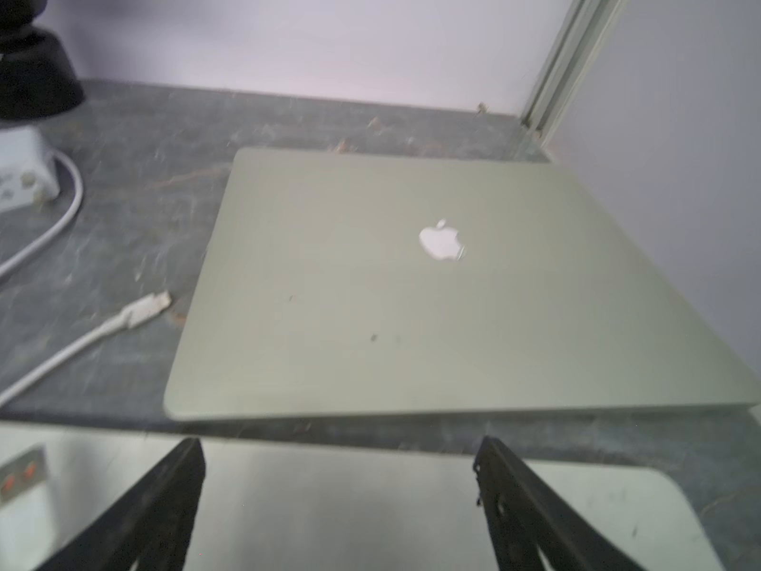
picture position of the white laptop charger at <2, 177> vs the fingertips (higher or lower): higher
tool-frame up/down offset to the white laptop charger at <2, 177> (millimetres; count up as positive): 49
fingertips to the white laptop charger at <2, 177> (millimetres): 272
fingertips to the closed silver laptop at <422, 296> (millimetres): 106
